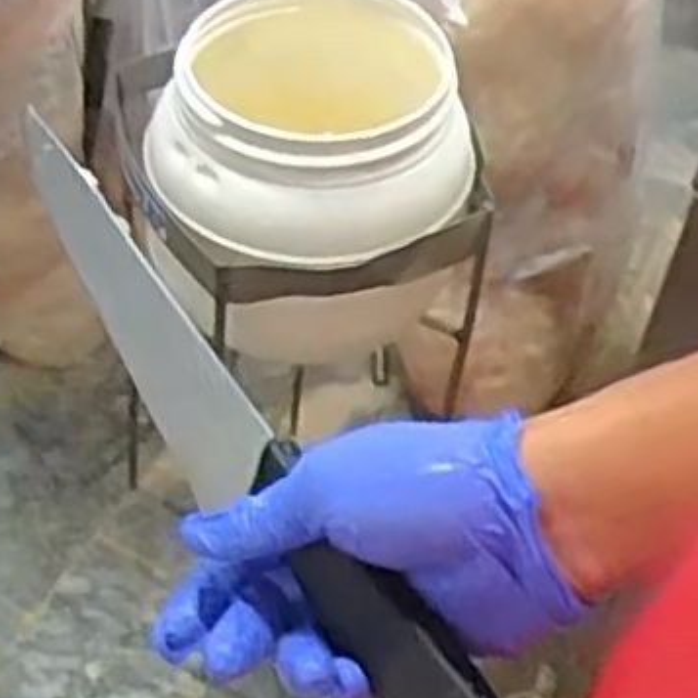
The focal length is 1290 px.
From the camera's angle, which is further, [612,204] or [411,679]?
[612,204]

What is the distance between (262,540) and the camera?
0.42 m

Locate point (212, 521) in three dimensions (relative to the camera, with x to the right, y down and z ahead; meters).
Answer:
(-0.045, 0.056, 0.427)

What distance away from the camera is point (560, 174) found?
1.47m

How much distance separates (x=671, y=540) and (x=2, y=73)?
41.60 inches

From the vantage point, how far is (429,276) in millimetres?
1019

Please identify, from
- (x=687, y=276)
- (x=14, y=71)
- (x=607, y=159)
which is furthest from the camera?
(x=607, y=159)

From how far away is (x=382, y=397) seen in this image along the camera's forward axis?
1712 mm

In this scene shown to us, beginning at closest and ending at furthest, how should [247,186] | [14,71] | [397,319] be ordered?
1. [247,186]
2. [397,319]
3. [14,71]

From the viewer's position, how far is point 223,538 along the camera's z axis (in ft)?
1.39

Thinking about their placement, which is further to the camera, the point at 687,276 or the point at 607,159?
the point at 607,159

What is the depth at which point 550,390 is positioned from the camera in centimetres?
159.8

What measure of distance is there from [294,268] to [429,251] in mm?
110

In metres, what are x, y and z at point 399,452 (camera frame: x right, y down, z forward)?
(0.015, 0.031, 0.403)

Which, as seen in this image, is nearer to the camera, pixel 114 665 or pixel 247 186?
pixel 247 186

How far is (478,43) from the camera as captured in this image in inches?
51.69

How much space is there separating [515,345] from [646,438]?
118.7 centimetres

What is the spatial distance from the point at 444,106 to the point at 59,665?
0.79 m

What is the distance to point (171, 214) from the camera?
3.237ft

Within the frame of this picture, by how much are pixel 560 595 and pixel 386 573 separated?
0.05m

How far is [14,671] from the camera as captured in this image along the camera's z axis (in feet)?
4.59

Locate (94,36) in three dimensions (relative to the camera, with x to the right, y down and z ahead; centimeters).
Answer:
(-31.4, -38.8, 156.2)

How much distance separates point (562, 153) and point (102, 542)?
69.0 centimetres
